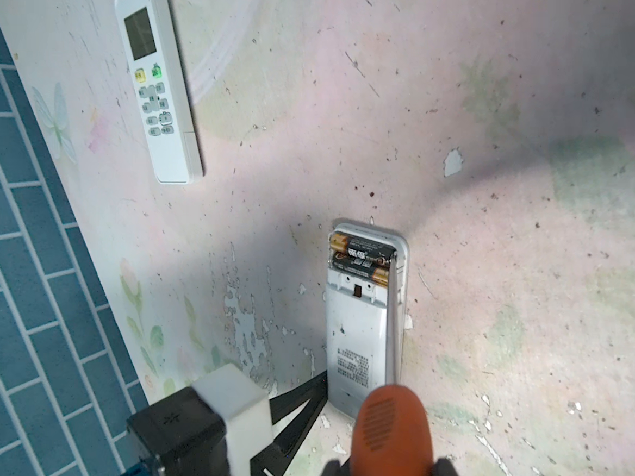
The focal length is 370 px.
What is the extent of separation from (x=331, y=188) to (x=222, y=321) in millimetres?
202

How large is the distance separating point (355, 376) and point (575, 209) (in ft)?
0.518

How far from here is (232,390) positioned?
164 mm

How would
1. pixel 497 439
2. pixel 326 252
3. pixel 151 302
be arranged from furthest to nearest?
pixel 151 302
pixel 326 252
pixel 497 439

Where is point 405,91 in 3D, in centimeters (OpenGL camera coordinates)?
(4.6, 6.9, -18.6)

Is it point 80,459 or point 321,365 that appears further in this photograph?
point 80,459

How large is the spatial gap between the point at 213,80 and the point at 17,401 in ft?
1.727

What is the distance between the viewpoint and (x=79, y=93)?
0.464 meters

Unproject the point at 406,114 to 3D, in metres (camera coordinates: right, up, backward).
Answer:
(0.047, 0.058, -0.188)

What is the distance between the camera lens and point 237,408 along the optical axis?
0.510 feet

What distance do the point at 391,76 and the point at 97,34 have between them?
1.083 ft

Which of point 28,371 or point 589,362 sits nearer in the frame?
point 589,362

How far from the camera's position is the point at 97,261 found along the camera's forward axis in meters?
0.580

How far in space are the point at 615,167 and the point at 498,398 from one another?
0.406ft

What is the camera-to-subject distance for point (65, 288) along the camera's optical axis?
622 mm

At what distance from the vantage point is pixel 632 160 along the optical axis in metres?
0.124

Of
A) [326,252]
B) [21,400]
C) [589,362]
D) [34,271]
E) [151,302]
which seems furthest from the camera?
[34,271]

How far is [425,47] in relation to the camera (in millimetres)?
174

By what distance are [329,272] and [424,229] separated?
0.230 feet

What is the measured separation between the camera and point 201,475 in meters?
0.148

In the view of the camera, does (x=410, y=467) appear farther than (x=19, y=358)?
No

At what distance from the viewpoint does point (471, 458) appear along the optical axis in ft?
0.669

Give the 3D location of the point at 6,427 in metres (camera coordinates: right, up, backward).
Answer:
(-0.402, -0.237, -0.551)
